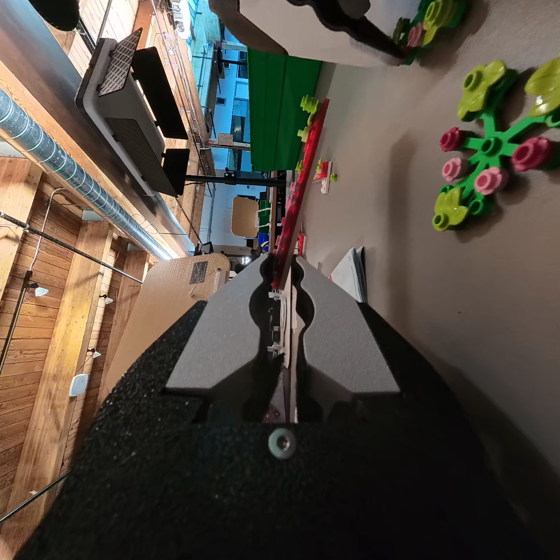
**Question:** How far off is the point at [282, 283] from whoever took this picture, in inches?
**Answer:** roughly 5.3 in

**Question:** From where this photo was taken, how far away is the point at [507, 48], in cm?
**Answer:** roughly 7.2 cm

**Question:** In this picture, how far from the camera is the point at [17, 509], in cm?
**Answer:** roughly 204.1 cm

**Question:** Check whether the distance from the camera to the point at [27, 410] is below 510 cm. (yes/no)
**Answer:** yes

